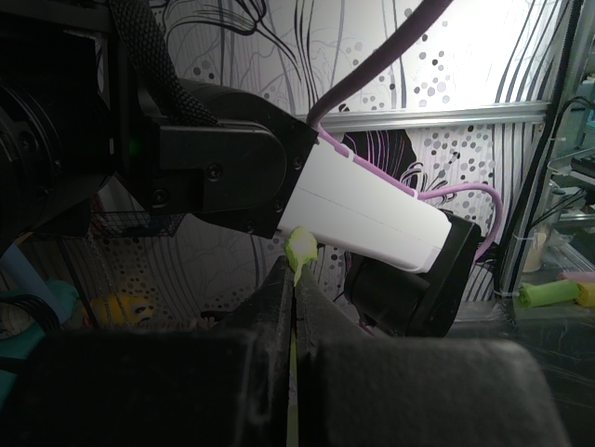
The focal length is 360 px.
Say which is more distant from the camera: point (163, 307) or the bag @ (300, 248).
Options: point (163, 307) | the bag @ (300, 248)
point (163, 307)

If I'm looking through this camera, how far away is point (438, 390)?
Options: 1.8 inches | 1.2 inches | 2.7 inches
1.2 inches

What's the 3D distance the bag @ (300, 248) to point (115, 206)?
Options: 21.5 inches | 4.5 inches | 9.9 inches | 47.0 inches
21.5 inches

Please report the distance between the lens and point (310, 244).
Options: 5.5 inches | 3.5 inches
5.5 inches

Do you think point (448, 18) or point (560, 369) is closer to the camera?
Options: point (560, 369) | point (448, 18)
point (448, 18)

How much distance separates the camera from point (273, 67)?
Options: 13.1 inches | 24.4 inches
24.4 inches

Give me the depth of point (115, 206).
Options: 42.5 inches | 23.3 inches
23.3 inches

